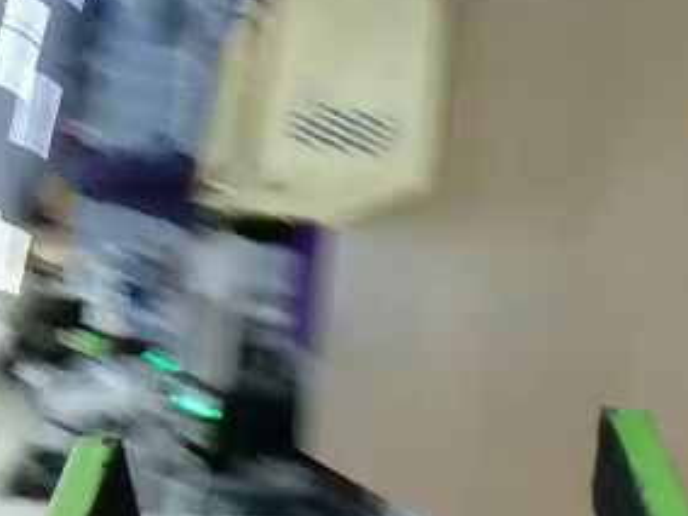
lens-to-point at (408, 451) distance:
34.6 in
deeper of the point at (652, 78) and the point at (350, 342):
the point at (350, 342)
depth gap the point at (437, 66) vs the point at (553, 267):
11.7 in
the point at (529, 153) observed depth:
28.6 in
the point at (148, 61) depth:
209.5 in
